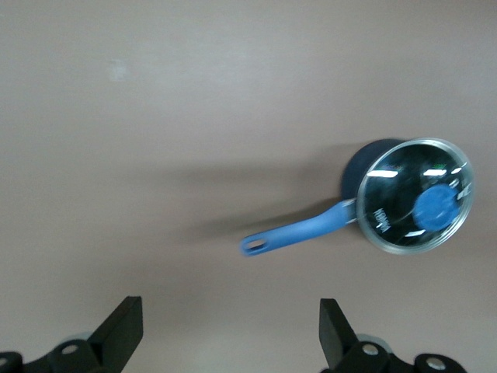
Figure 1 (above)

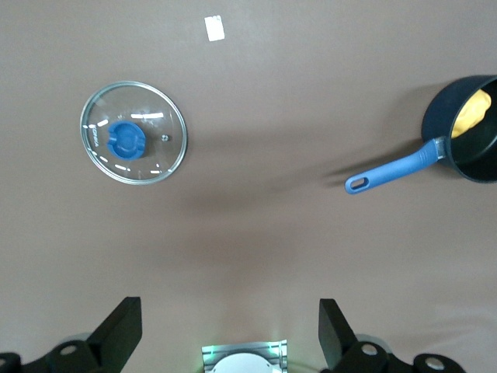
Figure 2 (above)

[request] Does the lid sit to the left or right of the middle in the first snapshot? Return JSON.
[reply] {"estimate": "right"}
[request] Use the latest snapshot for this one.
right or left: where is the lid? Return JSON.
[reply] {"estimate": "left"}
